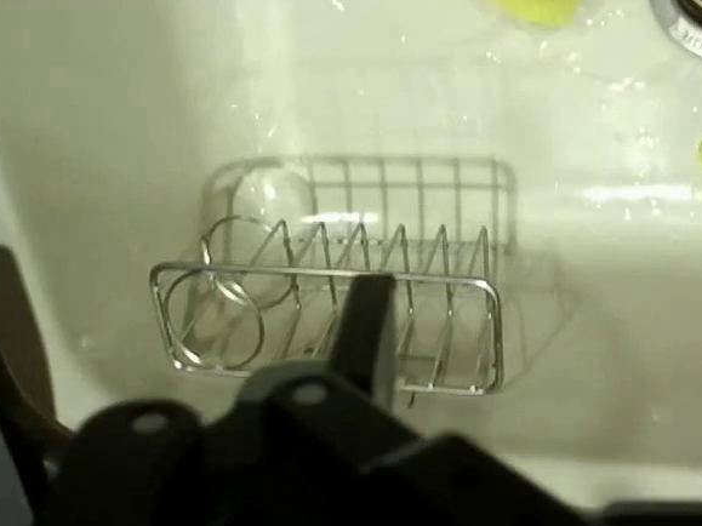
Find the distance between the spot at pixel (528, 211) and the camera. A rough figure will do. Roughly 55 cm.
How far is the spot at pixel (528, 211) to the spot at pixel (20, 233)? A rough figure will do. Somewhere around 29 cm.
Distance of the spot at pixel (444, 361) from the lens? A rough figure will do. Looks like 49 cm.
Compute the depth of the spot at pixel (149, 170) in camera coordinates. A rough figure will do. It's 52 cm away.
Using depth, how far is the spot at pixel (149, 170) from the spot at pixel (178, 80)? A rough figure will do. About 6 cm, straight-line.
